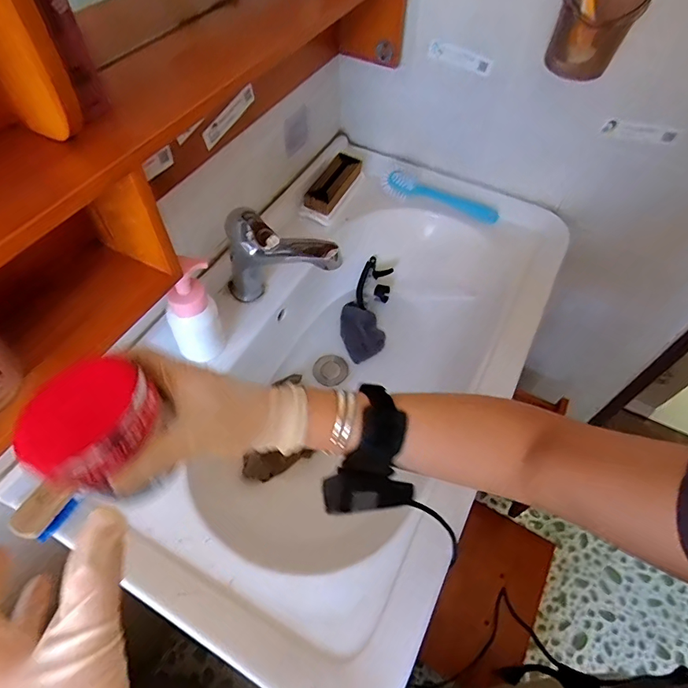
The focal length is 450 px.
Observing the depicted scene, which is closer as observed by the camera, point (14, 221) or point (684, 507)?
point (684, 507)

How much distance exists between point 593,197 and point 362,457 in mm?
747

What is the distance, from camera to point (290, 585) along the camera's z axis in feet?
1.613

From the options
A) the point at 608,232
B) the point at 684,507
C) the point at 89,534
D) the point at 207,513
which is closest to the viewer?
the point at 89,534

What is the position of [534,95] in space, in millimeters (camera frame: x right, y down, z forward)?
(281, -366, 670)

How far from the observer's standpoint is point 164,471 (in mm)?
298

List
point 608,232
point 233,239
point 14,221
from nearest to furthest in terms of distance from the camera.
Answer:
point 14,221, point 233,239, point 608,232

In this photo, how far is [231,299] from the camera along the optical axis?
2.267ft

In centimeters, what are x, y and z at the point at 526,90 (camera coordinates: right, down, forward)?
(27.0, -37.6, 67.3)

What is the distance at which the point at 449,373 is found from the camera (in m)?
0.941

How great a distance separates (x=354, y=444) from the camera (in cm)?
35.3

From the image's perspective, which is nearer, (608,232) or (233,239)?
(233,239)

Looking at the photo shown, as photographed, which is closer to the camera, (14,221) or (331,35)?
(14,221)

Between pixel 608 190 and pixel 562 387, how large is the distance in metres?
0.501

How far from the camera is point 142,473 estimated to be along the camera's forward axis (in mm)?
292

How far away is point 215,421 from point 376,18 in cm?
66.4

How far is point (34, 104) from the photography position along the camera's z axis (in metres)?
0.325

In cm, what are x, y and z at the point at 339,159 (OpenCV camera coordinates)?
(-0.8, -32.5, 80.2)

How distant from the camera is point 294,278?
28.25 inches

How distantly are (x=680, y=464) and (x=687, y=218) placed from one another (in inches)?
28.84

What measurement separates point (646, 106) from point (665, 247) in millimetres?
406

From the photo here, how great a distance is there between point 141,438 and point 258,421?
0.076 m

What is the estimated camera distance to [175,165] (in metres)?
0.545
